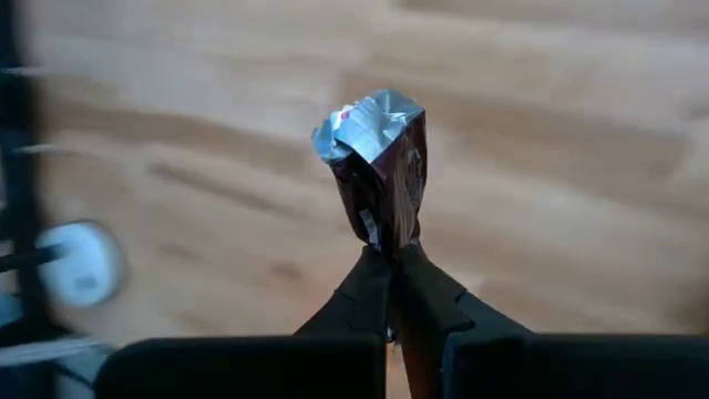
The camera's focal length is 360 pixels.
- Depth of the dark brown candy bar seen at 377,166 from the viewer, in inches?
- 3.3 inches
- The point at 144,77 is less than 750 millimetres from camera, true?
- yes
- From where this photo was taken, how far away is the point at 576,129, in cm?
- 28.8 centimetres
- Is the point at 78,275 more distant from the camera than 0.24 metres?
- yes
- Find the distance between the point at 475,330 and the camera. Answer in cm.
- 5.9 centimetres
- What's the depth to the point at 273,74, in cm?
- 37.0 centimetres
